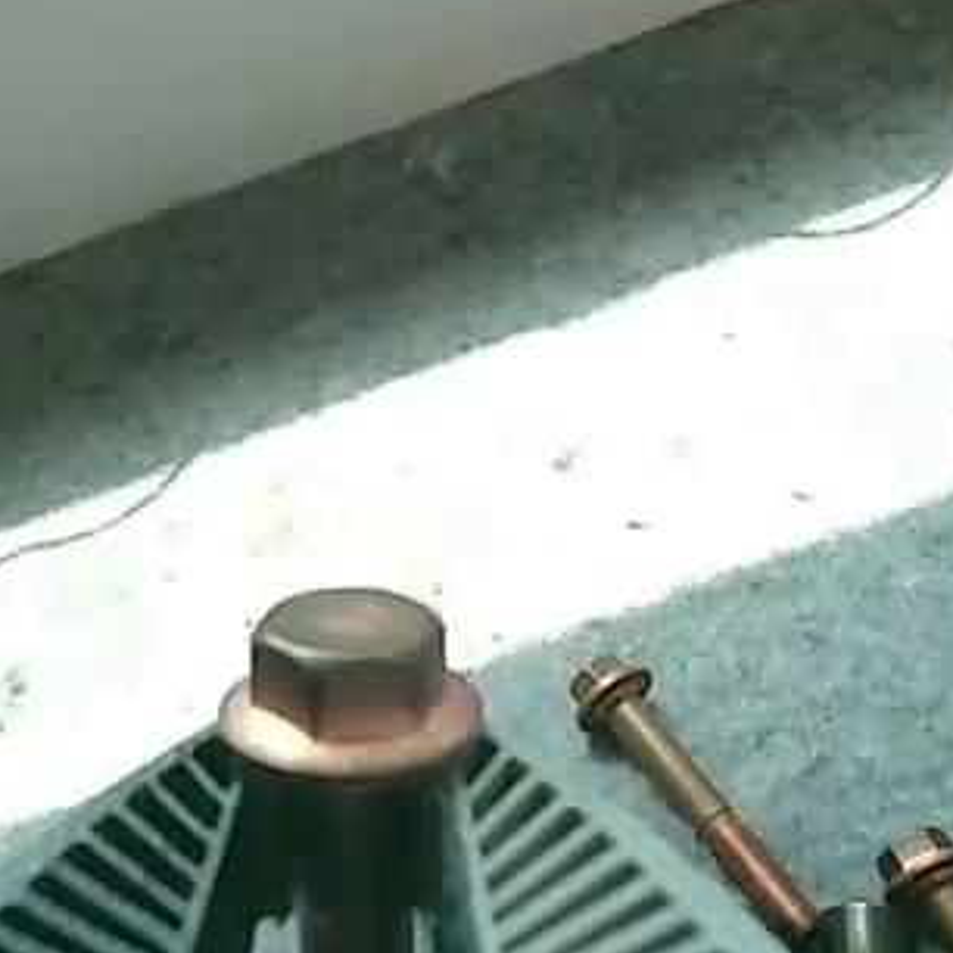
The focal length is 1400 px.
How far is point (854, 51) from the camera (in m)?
0.477
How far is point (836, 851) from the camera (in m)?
0.302
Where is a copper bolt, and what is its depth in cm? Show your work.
Location: (611, 692)
Endpoints: (583, 667), (817, 913)
Span in pixels = √((817 - 583)² + (913 - 667)²) = 340 px
Physical span ≈ 7.2 cm
Distance from the camera = focal length · physical span / span in pixels = 1400 · 7.2 / 340 = 29.6 cm
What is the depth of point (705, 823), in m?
0.305
